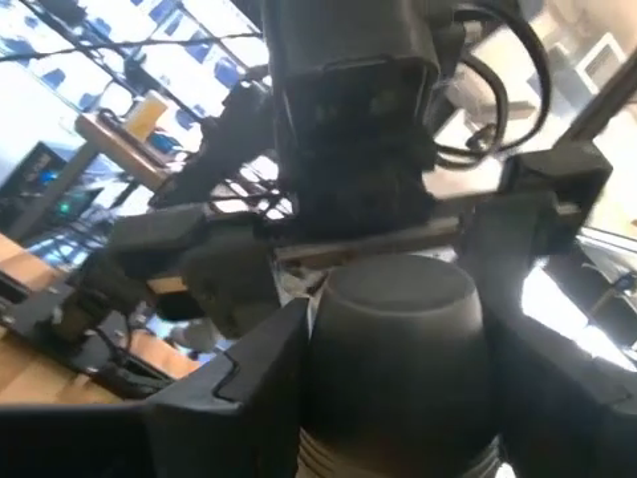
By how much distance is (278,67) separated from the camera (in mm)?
134

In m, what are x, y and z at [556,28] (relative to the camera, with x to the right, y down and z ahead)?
(1.530, -1.354, 2.613)

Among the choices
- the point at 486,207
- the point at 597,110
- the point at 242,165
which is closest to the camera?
the point at 486,207

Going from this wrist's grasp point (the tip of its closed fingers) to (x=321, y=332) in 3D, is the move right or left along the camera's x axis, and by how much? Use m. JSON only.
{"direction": "left", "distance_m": 0.020}

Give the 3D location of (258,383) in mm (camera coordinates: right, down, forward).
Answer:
(-9, 21, 64)

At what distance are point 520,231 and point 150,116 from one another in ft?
7.097

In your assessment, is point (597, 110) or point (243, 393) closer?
point (243, 393)

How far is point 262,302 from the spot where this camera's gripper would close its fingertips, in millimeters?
61

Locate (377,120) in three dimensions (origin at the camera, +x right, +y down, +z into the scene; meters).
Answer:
(0.021, -0.041, 0.149)

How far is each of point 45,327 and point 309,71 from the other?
0.571 m

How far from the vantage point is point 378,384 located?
0.263 ft

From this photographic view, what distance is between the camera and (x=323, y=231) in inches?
6.65

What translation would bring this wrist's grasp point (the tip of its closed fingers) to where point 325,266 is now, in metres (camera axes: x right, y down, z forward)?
(-0.018, -0.009, 0.062)

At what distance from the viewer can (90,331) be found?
587 millimetres

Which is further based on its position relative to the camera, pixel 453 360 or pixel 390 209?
pixel 390 209

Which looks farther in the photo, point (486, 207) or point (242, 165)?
point (242, 165)

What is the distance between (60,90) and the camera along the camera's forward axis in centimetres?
405.7

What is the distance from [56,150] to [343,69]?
106.20 inches

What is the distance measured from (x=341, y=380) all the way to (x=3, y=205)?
2.622m

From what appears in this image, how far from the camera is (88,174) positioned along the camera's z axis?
1871mm

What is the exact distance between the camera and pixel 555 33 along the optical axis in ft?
8.405

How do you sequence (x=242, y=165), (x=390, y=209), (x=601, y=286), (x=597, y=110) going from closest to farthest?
(x=390, y=209)
(x=242, y=165)
(x=597, y=110)
(x=601, y=286)

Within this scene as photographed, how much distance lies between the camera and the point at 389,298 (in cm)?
8.6

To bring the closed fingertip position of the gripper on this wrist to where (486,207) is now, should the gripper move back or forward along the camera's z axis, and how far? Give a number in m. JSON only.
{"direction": "forward", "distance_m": 0.035}

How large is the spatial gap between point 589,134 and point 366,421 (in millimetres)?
665

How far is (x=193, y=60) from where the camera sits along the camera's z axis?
13.320ft
